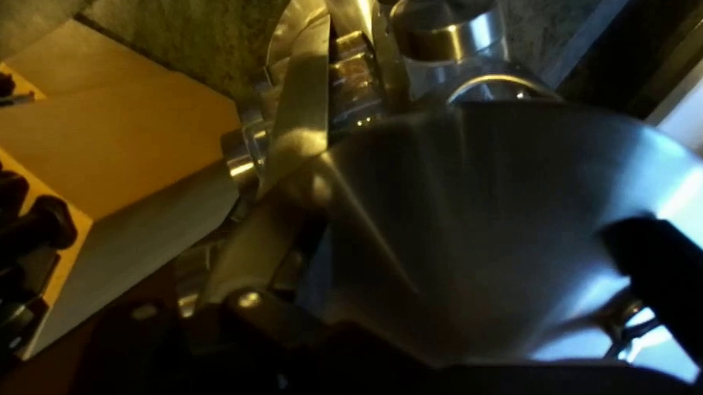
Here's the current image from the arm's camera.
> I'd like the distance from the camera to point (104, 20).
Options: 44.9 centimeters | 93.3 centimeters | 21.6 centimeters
44.9 centimeters
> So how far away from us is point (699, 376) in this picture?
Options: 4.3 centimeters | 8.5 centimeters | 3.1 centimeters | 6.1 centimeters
8.5 centimeters
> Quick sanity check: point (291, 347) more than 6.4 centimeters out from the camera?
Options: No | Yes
Yes
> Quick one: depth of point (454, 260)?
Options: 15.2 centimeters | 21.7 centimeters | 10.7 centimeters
15.2 centimeters
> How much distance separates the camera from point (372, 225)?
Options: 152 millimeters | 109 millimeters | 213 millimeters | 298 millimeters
152 millimeters
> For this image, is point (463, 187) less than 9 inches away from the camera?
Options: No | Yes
Yes
